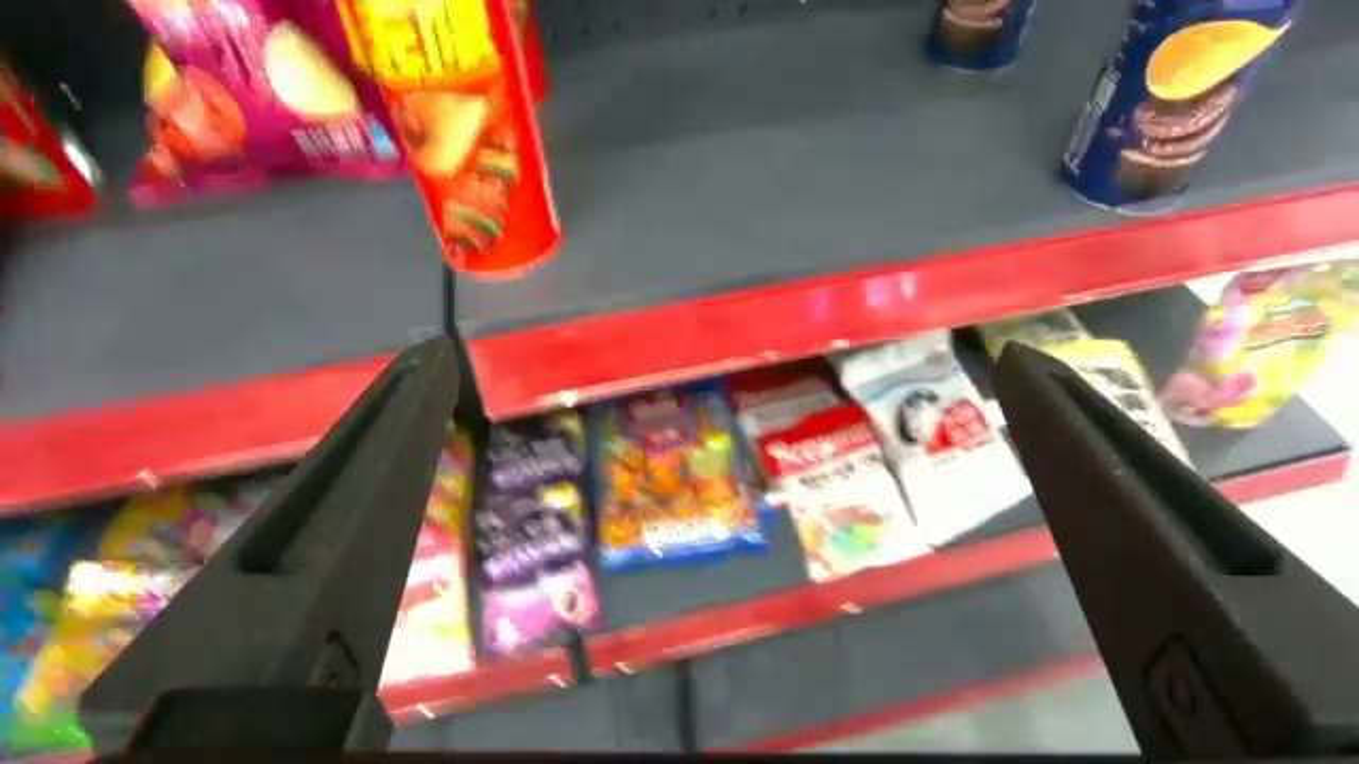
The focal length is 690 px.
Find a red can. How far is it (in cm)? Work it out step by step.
Pixel: (457, 128)
Edges: (402, 145), (536, 106)
Size in pixels = sqrt((536 - 402)**2 + (145 - 106)**2) = 140 px
Real size ~ 6.2 cm
Depth = focal length * real size / size in pixels = 690 * 6.2 / 140 = 30.6 cm
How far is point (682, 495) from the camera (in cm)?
69.5
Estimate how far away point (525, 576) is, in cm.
66.2
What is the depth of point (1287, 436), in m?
0.782
